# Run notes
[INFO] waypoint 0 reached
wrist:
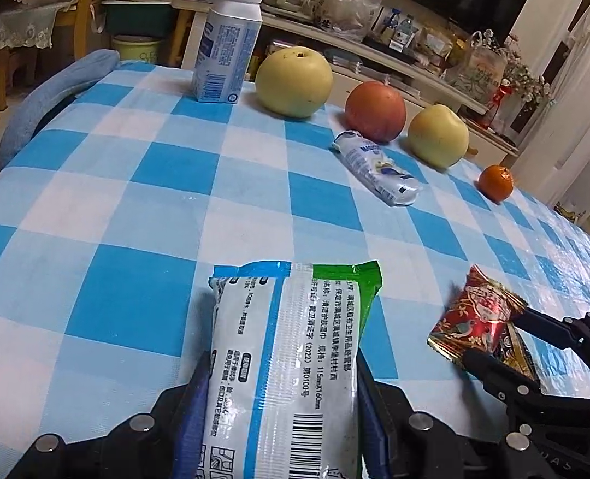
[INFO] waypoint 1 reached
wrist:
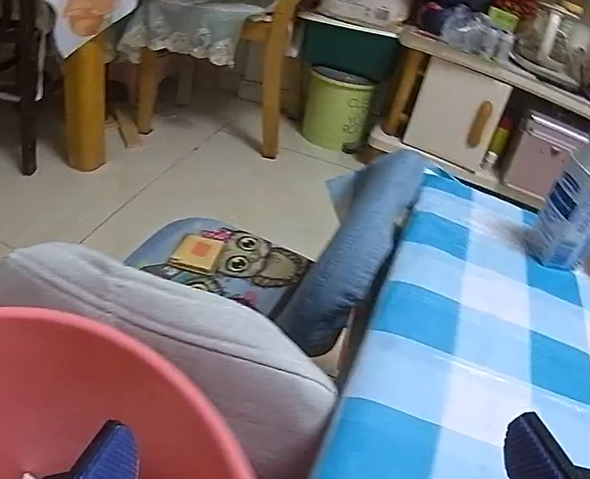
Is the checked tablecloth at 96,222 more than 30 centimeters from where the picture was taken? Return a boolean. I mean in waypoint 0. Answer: False
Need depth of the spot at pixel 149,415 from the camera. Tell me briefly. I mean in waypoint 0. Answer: 7.3 centimeters from the camera.
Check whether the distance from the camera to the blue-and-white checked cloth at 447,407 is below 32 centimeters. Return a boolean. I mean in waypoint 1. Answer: True
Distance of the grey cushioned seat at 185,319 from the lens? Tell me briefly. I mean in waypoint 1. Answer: I'd say 25.9 centimeters.
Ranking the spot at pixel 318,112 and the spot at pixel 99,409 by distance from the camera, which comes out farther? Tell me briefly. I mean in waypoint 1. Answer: The spot at pixel 318,112, it's more distant.
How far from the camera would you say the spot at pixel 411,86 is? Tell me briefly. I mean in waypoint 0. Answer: I'd estimate 133.9 centimeters.
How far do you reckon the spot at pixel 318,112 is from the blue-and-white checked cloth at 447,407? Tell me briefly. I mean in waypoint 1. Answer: approx 135.5 centimeters
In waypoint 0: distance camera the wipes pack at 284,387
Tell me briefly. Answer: It's about 9.6 centimeters away.
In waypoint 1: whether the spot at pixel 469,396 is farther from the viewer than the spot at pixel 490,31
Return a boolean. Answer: False
